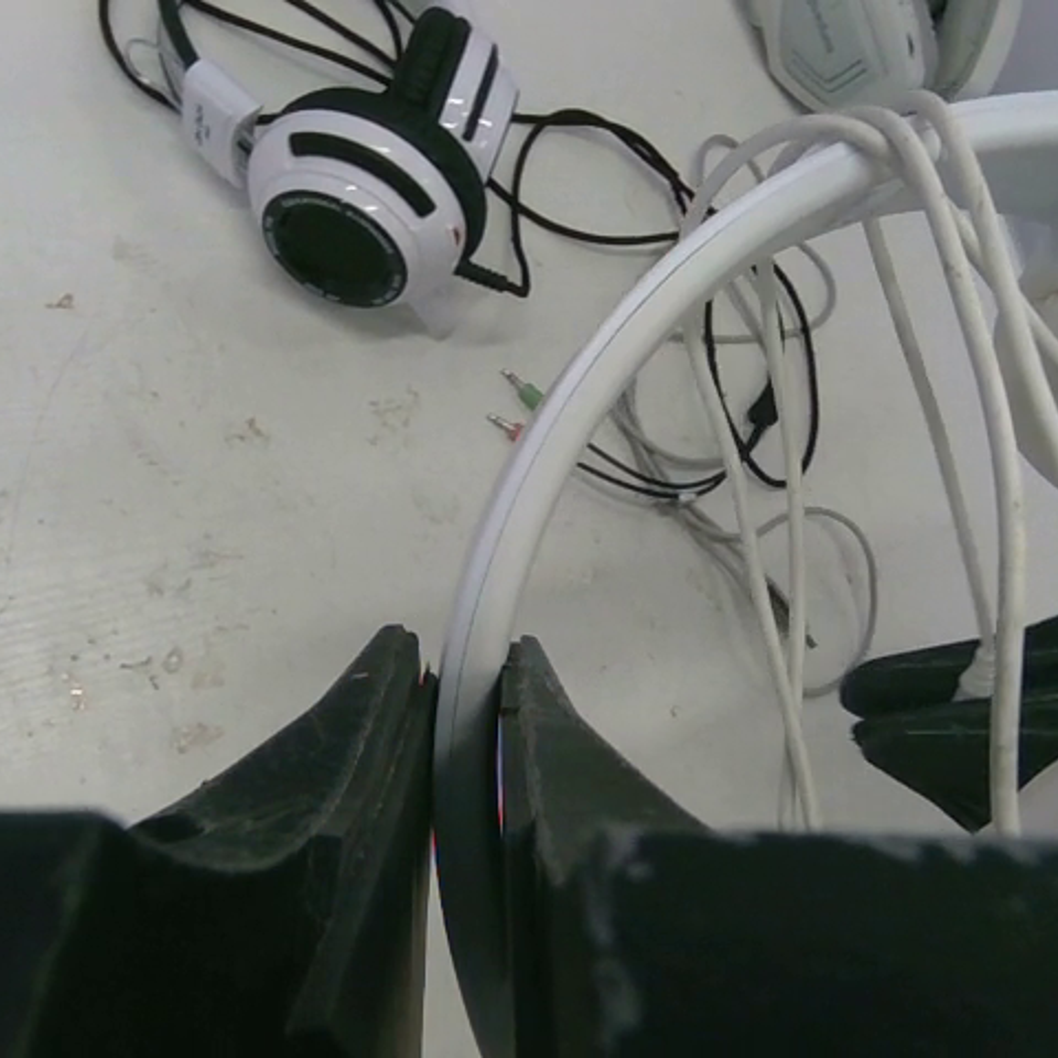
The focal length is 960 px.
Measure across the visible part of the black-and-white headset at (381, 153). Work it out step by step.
Physical size ≈ 13.2 cm
Endpoints: (200, 152), (497, 155)
Size in the image = √((497 − 200)² + (155 − 152)²) = 297 px
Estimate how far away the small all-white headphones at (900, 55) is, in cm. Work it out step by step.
Physical size ≈ 15.0 cm
Endpoints: (765, 55), (1006, 55)
Size in the image = 1006 − 765 = 241 px
Depth = focal length × physical size ÷ size in the image = 960 × 15.0 ÷ 241 = 59.8 cm
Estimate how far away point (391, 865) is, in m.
0.090
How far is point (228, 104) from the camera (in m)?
0.395
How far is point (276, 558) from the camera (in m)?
0.422
